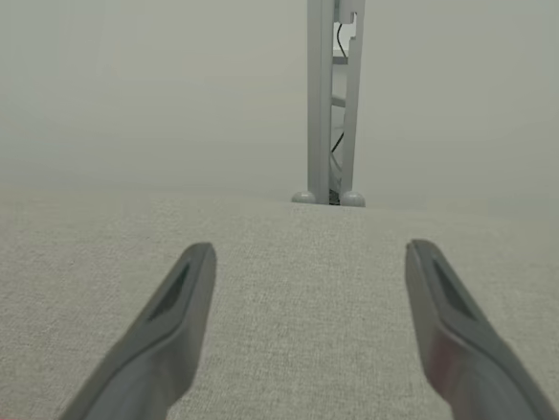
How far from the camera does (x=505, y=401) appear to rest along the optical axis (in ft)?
0.223

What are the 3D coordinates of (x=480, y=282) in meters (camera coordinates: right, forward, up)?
(0.138, 0.322, -0.050)

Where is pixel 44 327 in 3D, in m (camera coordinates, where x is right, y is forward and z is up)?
(-0.136, 0.285, -0.068)

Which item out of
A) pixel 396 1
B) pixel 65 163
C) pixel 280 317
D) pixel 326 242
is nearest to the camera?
pixel 280 317

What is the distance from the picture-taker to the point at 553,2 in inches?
21.87

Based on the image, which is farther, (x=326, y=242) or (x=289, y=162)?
(x=289, y=162)

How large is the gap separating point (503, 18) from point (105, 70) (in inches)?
21.80

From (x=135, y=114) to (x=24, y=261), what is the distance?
16.12 inches

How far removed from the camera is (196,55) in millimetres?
662

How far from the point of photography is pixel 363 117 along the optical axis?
2.243ft

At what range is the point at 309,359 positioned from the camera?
0.846 ft

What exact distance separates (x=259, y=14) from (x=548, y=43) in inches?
15.01

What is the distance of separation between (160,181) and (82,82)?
185 mm

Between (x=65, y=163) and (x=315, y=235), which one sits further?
(x=65, y=163)

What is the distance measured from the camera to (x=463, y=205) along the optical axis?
71.7 centimetres

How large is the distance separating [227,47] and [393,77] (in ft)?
0.777

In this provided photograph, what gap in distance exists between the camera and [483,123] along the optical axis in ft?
2.128

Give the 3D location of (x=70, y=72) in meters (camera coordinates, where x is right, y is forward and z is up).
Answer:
(-0.308, 0.696, 0.202)

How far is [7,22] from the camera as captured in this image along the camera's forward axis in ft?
2.208

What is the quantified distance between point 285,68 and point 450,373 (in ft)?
2.027

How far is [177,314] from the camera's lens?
0.287 feet

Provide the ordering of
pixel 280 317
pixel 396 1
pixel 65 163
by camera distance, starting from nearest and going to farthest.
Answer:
1. pixel 280 317
2. pixel 396 1
3. pixel 65 163

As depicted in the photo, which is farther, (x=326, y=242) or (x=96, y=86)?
(x=96, y=86)
